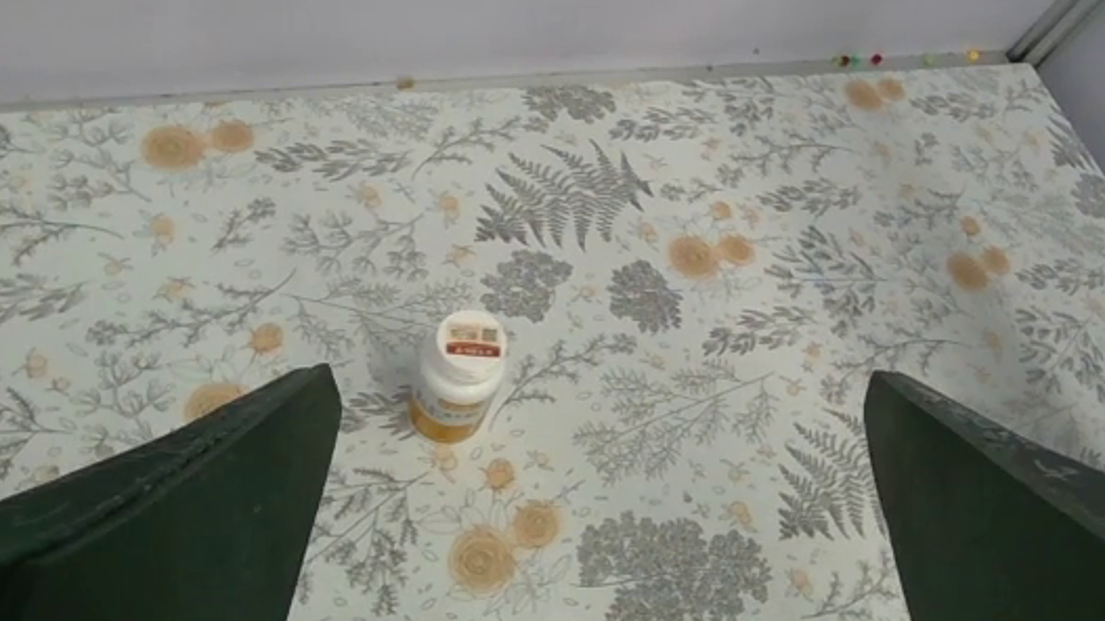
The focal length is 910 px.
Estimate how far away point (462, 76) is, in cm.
74.4
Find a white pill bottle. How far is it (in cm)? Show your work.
Pixel: (460, 370)
Edges: (418, 368), (500, 385)
Size in pixels = √((500 − 418)² + (385 − 368)²) = 84 px
True size ≈ 4.7 cm
Distance = focal length × true size ÷ size in pixels = 910 × 4.7 ÷ 84 = 50.9 cm
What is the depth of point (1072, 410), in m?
0.752
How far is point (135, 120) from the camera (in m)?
0.632
